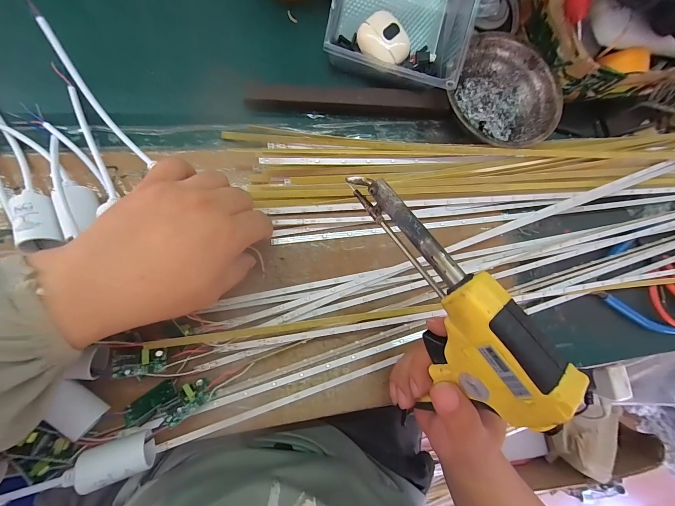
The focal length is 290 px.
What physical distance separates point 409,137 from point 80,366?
356 mm

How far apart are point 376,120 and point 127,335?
309 millimetres

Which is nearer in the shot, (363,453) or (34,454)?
(34,454)

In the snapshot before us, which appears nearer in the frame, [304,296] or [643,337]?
[304,296]

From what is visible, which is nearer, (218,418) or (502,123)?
(218,418)

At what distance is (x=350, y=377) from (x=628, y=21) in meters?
0.416

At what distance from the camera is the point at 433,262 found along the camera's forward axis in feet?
0.599

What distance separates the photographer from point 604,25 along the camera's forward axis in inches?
11.05

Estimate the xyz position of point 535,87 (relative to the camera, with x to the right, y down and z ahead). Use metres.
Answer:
(0.221, -0.185, 0.327)

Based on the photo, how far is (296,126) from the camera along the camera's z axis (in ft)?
1.015

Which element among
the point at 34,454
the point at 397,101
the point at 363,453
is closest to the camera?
the point at 34,454

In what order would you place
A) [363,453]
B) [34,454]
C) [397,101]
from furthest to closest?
[363,453]
[397,101]
[34,454]

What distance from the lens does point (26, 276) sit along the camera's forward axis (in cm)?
14.2

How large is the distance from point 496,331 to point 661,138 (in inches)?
14.93

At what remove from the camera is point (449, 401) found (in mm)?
192

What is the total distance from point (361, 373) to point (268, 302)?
11.2 centimetres

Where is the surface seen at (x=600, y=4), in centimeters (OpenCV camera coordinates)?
(25.7, -24.3, 28.6)

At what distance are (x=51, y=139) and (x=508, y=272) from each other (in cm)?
44.8

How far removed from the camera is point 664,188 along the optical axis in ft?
1.126

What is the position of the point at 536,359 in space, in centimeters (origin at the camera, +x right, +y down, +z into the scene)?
(10.5, 5.6, 15.5)

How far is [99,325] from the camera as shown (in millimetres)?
154

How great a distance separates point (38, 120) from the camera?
259 mm

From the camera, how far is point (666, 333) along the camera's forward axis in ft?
1.095
